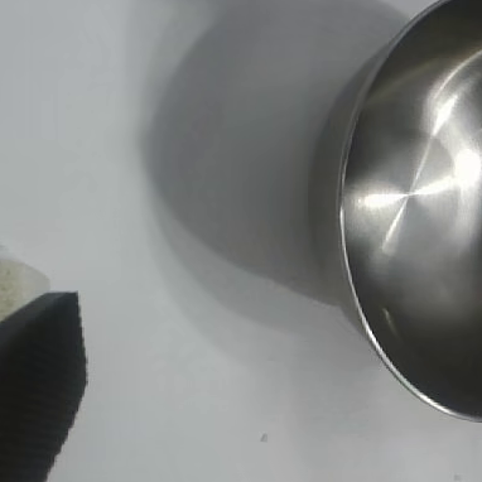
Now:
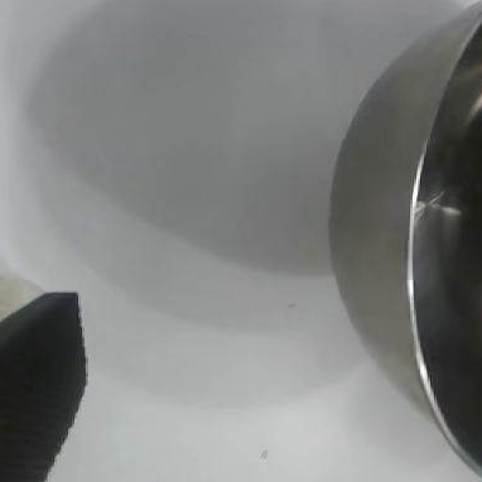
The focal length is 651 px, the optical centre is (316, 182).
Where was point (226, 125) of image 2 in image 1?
[227, 110]
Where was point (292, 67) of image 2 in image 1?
[293, 52]
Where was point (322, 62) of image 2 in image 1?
[324, 47]
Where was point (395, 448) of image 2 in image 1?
[394, 434]
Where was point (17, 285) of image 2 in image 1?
[15, 270]
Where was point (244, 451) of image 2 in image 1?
[243, 436]
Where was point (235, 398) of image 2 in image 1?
[234, 383]
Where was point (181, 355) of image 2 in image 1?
[180, 340]
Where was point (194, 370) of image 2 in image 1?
[194, 356]
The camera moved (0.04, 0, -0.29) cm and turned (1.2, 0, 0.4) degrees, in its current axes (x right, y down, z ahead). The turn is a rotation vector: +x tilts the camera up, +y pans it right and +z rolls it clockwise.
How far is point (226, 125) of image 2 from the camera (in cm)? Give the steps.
Match in image 1: (227, 110)
Lens distortion: small
Corrected for the turn = (227, 110) rotated by (-1.2, 0, -0.4) degrees = (227, 124)
Shift in x = 227 - 226 = 1 px, too small to triangulate
Depth by eye ~ 35.8 cm
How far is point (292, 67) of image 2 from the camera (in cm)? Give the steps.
Match in image 1: (293, 52)
Lens distortion: small
Corrected for the turn = (293, 52) rotated by (-1.2, 0, -0.4) degrees = (292, 66)
Shift in y = 66 - 67 = -1 px, too small to triangulate
Depth by eye ~ 37.8 cm
